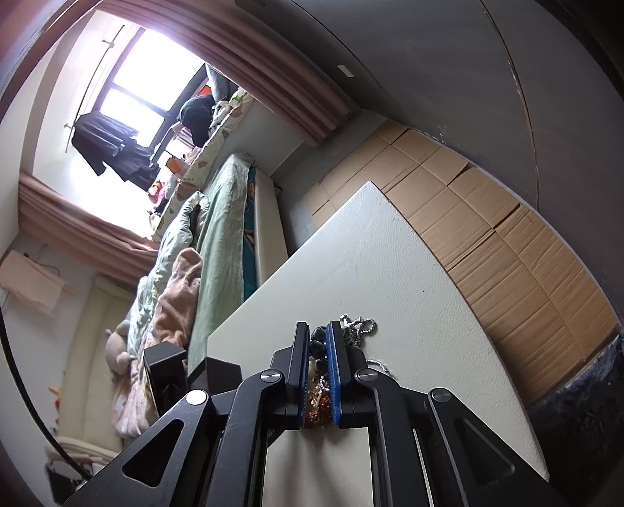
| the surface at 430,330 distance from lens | 6.6 inches |
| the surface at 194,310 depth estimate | 23.4 inches |
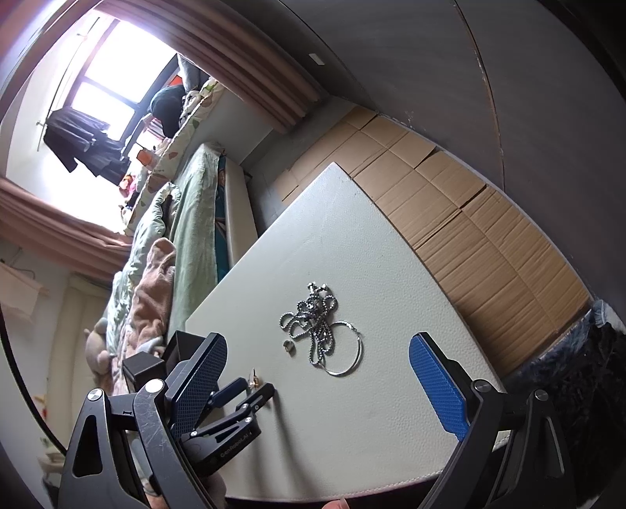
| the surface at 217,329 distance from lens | 14.5 inches |
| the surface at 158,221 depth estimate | 33.0 inches |
